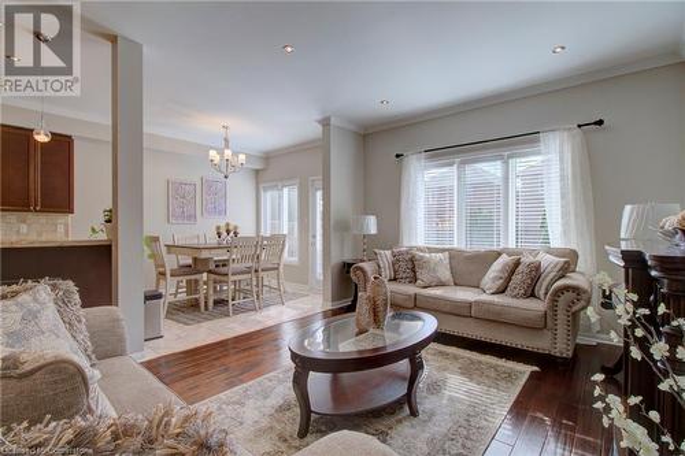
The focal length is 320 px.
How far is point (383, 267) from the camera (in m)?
3.991
